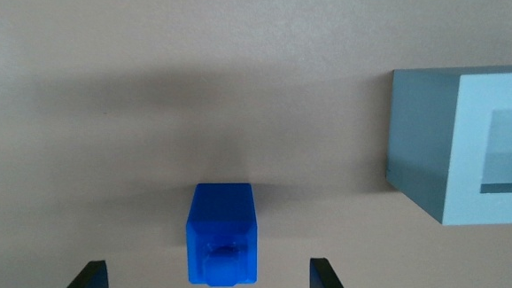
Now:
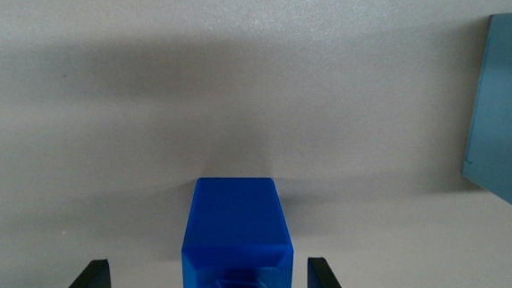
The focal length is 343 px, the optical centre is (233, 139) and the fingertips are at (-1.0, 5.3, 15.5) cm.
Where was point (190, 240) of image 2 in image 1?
[192, 217]
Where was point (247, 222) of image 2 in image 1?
[230, 209]
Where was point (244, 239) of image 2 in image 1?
[227, 217]
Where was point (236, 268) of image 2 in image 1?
[222, 235]
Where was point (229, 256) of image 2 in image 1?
[217, 227]
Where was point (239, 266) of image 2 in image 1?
[223, 234]
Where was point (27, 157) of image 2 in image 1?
[75, 163]
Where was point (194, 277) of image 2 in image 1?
[194, 240]
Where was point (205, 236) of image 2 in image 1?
[203, 213]
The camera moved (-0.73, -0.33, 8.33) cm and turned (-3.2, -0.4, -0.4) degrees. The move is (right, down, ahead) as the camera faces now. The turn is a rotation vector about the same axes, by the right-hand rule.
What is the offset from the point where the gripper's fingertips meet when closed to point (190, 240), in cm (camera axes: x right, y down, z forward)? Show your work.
In image 1: (192, 217)
Lens distortion: small
Without the rotation = (192, 217) rotated by (3.2, 0.4, 0.4) degrees = (194, 197)
Disparity in y = 197 - 240 = -43 px
Pixels from centre = 197 - 139 = 58 px
Depth = (focal length × move down - pixels from centre × move ahead) / disparity = (343 × (-0.33) - 58 × 8.33) / (-43) = (-113.19 - 483.14) / (-43) = -596.33 / (-43) = 13.9 cm
Right of the camera = (x - centre x) × depth / focal length = (190 - 233) × 13.9 / 343 = -1.7 cm
Down from the camera = (y - centre y) × depth / focal length = (240 - 139) × 13.9 / 343 = 4.1 cm
Offset = (right, down, depth) - fingertips = (-1.7, 4.1, 13.9) - (-1.0, 5.3, 15.5) = (-0.7, -1.2, -1.6) cm
Between the fingers? maybe
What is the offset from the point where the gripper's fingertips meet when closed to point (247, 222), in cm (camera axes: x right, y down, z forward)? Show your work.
In image 1: (230, 209)
Lens distortion: small
Without the rotation = (230, 209) rotated by (3.2, 0.4, 0.4) degrees = (232, 189)
Disparity in y = 189 - 222 = -33 px
Pixels from centre = 189 - 139 = 50 px
Depth = (focal length × move down - pixels from centre × move ahead) / disparity = (343 × (-0.33) - 50 × 8.33) / (-33) = (-113.19 - 416.5) / (-33) = -529.69 / (-33) = 16.1 cm
Right of the camera = (x - centre x) × depth / focal length = (247 - 233) × 16.1 / 343 = 0.7 cm
Down from the camera = (y - centre y) × depth / focal length = (222 - 139) × 16.1 / 343 = 3.9 cm
Offset = (right, down, depth) - fingertips = (0.7, 3.9, 16.1) - (-1.0, 5.3, 15.5) = (1.7, -1.4, 0.6) cm
Between the fingers? maybe
